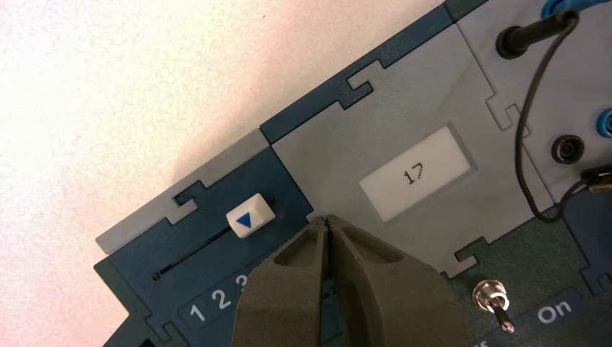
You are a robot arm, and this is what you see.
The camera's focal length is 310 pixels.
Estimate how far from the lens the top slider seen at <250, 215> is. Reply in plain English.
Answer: As far as I can tell, the top slider seen at <250, 215> is 13.7 cm from the camera.
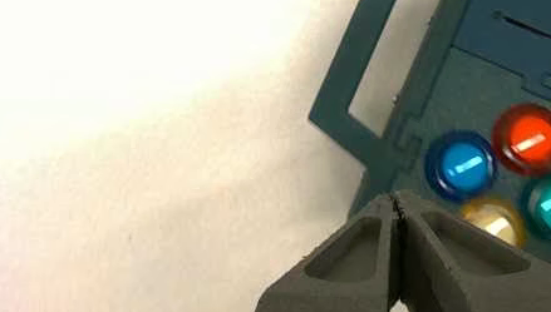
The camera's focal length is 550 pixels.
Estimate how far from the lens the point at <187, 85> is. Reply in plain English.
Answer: As far as I can tell, the point at <187, 85> is 35.2 cm from the camera.
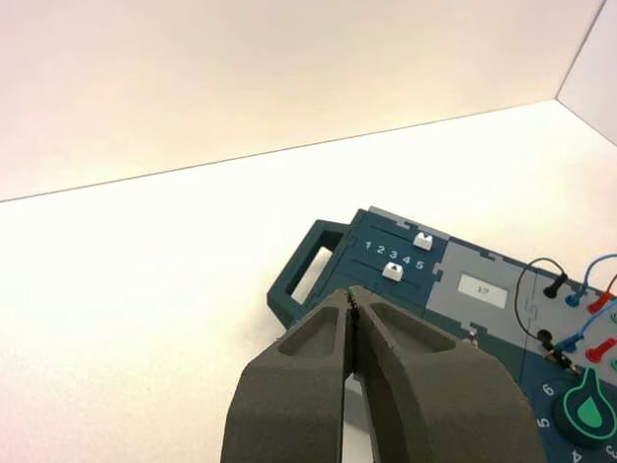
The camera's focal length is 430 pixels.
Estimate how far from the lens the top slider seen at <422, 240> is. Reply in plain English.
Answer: As far as I can tell, the top slider seen at <422, 240> is 47.0 cm from the camera.
